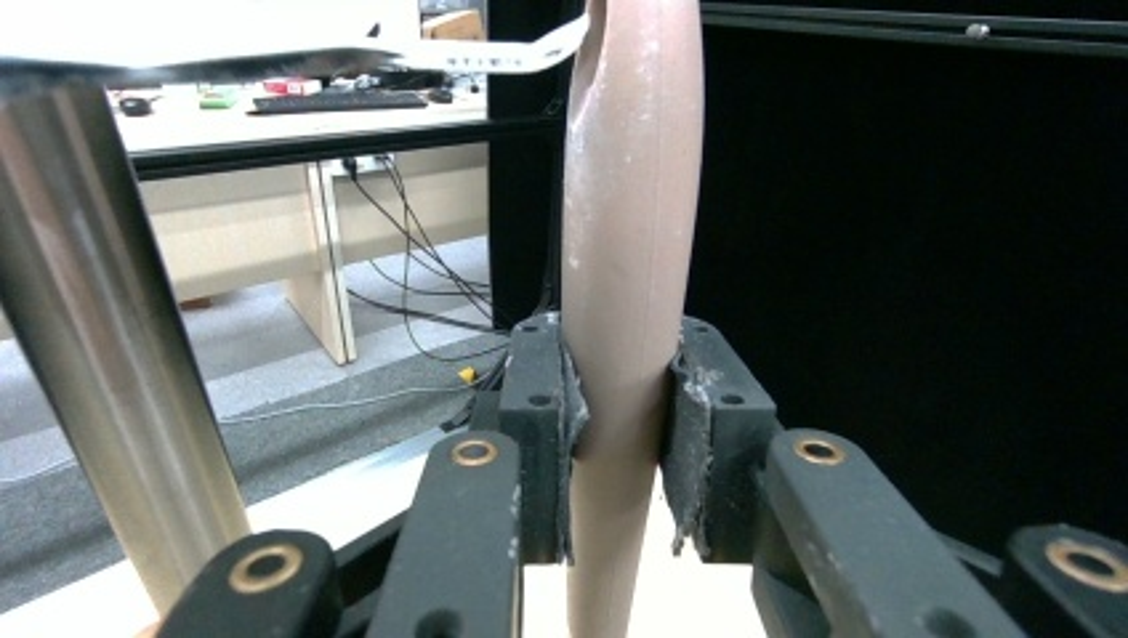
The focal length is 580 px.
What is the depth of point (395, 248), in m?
1.940
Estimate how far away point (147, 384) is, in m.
0.084
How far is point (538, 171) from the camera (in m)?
1.594
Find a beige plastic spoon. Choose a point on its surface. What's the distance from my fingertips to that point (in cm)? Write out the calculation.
Where the fingertips would meet: pixel (616, 352), depth ≈ 11.2 cm
Beige plastic spoon: pixel (626, 240), depth ≈ 8.1 cm
Forward = object depth - fingertip depth = 8.1 - 11.2 = -3.1 cm
Right of the fingertips ≈ -0.2 cm
Down from the fingertips ≈ -1.7 cm
Straight-line distance = √(forward² + right² + down²) = √((-3.1)² + (-0.2)² + (-1.7)²) = 3.5 cm
